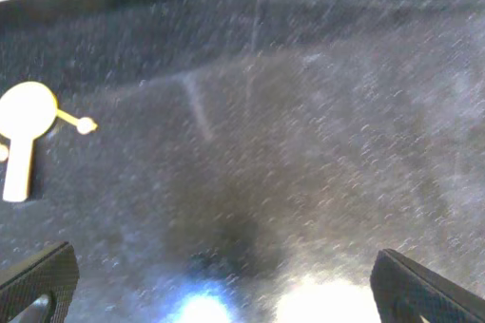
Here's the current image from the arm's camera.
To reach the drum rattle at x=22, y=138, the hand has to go left.
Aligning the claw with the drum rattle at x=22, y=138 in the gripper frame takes 18 centimetres left and 4 centimetres down.
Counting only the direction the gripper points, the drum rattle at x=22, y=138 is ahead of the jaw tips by 16 centimetres.
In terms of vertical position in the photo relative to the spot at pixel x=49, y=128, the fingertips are further down.
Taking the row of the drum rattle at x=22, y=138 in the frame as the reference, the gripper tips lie below it.
